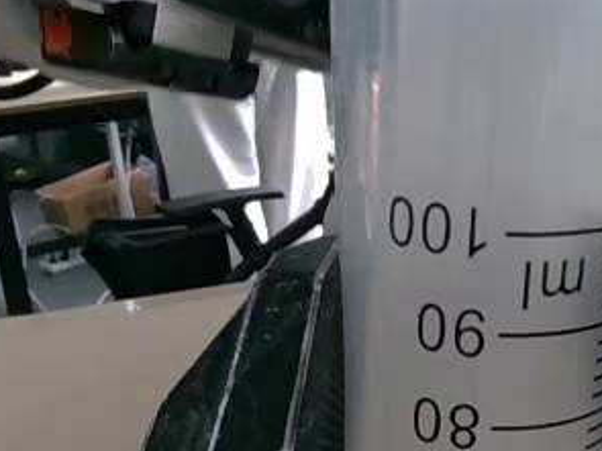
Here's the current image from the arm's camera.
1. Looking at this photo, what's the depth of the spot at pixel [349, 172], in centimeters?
8.3 centimeters
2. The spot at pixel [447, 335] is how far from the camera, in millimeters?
78 millimeters
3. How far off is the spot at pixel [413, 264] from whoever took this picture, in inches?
3.1 inches
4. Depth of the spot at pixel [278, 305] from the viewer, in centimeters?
7.8 centimeters
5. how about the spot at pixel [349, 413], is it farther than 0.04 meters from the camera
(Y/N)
Y
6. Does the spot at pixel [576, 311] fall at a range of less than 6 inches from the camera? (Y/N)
Y
